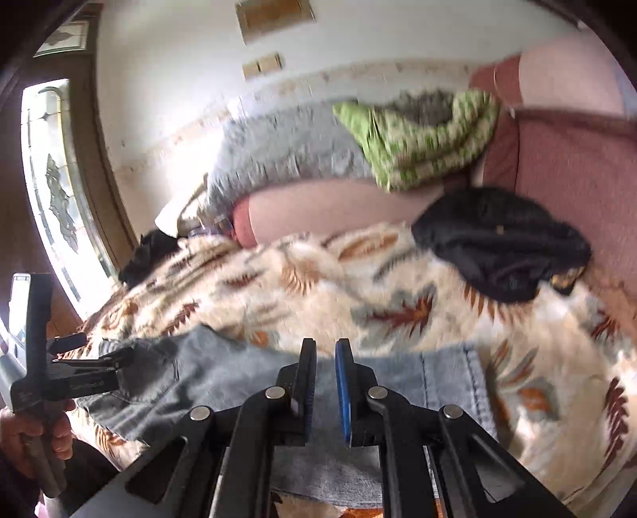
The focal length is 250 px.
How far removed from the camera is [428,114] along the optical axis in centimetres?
51.6

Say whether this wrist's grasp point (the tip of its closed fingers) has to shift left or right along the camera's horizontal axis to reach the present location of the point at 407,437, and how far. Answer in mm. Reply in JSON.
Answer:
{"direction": "right", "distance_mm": 22}

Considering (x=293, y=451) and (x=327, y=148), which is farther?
(x=327, y=148)

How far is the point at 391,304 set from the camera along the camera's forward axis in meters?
0.379

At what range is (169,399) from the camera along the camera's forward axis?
26.3 centimetres

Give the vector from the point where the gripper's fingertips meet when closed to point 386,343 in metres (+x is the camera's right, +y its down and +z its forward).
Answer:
(0.084, 0.046, 0.181)

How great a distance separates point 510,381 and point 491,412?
0.202 ft

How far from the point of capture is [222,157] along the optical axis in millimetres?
745

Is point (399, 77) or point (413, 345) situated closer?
point (413, 345)

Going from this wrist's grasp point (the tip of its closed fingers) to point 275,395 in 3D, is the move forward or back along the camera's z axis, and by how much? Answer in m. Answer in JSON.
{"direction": "back", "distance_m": 0.055}

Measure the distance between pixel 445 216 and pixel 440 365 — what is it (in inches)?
15.57

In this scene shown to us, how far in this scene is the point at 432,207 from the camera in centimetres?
56.3

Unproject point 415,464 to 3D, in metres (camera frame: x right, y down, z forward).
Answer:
(0.023, 0.046, 0.045)

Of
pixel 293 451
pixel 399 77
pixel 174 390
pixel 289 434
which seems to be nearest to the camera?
pixel 289 434

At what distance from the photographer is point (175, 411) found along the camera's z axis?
0.242 metres

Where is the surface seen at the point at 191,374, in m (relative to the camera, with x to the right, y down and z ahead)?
(-0.194, 0.138, 0.305)

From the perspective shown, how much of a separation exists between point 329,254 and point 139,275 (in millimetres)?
745

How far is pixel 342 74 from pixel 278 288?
869mm

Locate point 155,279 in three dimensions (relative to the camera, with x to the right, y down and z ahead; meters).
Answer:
(-0.586, -0.004, 0.714)

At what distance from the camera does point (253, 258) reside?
0.688 meters

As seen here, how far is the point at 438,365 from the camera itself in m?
0.237

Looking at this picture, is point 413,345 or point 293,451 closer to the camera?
point 293,451

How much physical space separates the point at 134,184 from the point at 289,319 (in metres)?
1.412

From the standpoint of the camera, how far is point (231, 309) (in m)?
0.471

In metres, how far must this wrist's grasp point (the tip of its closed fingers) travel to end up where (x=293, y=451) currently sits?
0.137

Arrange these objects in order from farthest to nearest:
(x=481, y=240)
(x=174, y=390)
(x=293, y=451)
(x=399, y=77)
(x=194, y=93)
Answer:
(x=194, y=93) > (x=399, y=77) > (x=481, y=240) > (x=174, y=390) > (x=293, y=451)

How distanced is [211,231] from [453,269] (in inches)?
31.53
